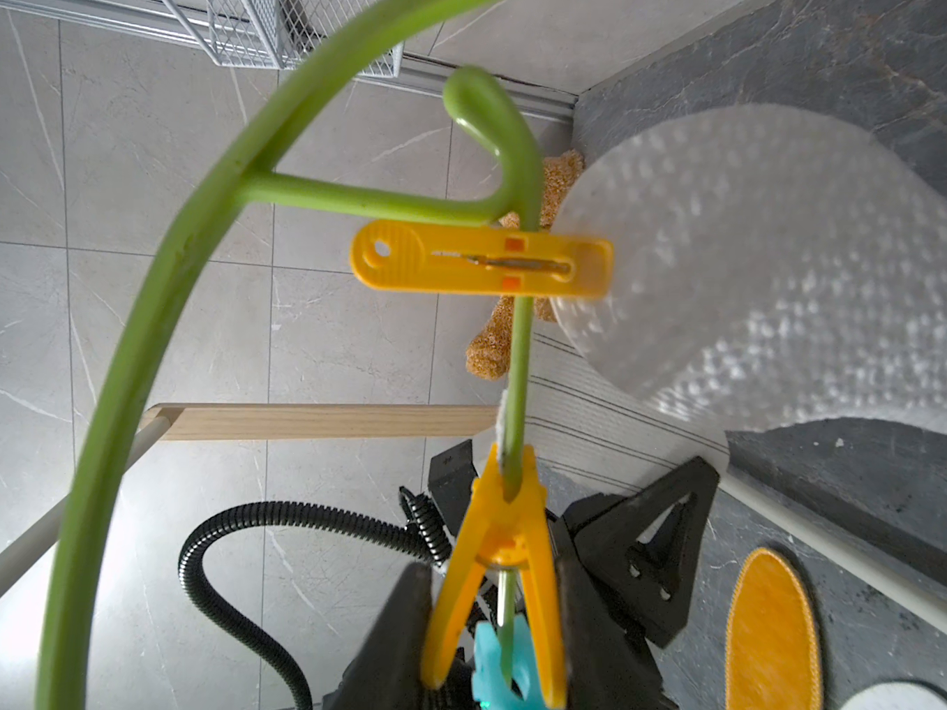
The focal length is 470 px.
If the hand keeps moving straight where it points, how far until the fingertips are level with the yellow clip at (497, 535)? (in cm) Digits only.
1.3
